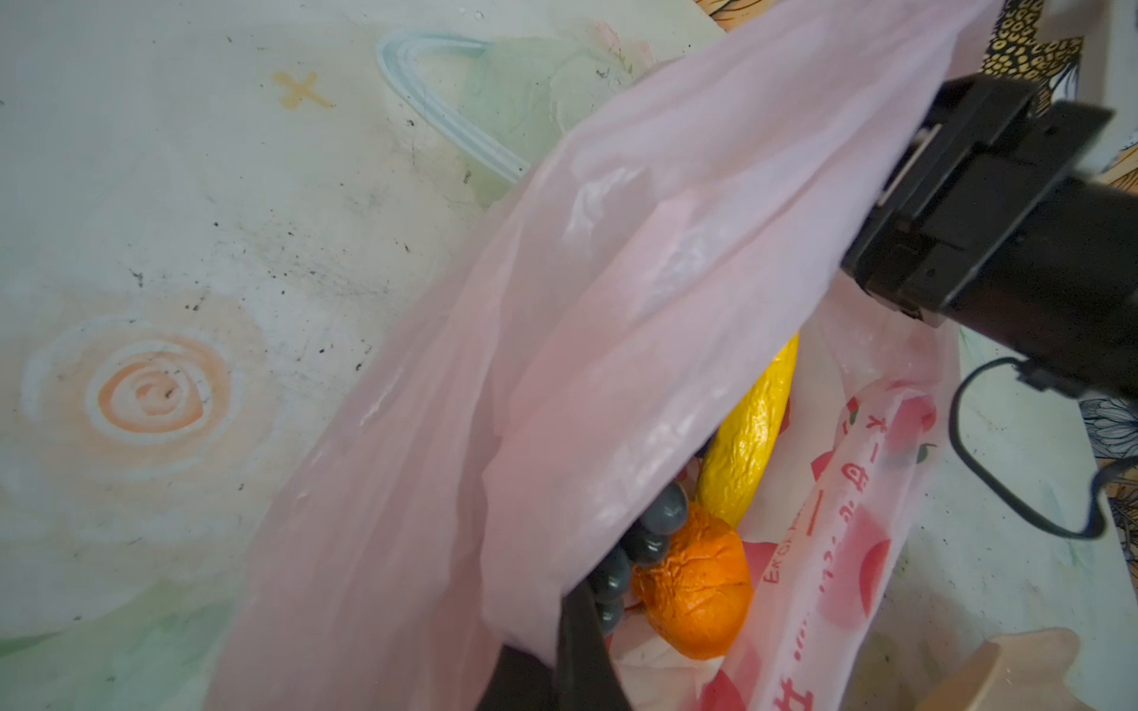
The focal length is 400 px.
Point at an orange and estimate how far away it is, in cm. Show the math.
Location: (693, 593)
Edges: (659, 634), (741, 541)
Size in the image = √((741 − 659)² + (634 − 541)²) = 124 px
Real size ≈ 4.6 cm
Distance = focal length × real size / size in the image = 400 × 4.6 / 124 = 14.8 cm
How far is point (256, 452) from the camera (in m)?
0.14
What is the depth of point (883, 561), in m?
0.16
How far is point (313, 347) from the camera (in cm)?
15.7
